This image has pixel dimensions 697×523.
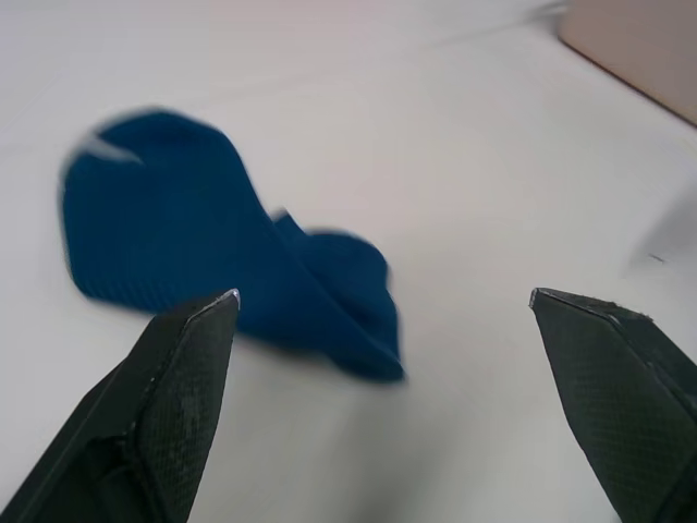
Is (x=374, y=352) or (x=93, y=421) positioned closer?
(x=93, y=421)

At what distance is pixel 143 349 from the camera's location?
69mm

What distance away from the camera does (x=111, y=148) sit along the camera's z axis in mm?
182

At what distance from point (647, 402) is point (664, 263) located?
0.230m

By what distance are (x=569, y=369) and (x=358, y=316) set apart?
0.293 feet

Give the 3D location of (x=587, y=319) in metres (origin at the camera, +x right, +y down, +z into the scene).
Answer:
(0.045, 0.011, 0.079)

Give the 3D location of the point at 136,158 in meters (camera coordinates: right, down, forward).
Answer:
(-0.088, -0.043, 0.180)

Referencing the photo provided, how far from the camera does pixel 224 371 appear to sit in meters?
0.091

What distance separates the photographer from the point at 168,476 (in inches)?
2.50

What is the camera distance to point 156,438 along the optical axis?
0.199 feet

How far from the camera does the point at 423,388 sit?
165 millimetres

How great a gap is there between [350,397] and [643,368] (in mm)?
112

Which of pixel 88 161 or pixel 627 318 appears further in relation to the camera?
pixel 88 161

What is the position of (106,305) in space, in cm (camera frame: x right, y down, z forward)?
(-9.2, 1.7, 16.5)

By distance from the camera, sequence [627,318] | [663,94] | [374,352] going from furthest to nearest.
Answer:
[663,94] → [374,352] → [627,318]

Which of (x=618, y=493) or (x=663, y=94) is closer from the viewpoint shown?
(x=618, y=493)

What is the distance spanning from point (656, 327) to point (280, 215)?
0.158 metres

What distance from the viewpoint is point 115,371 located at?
65mm

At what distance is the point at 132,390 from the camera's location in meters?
0.061

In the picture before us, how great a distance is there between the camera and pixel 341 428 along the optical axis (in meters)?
0.154

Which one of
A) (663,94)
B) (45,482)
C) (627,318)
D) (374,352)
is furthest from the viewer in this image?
(663,94)
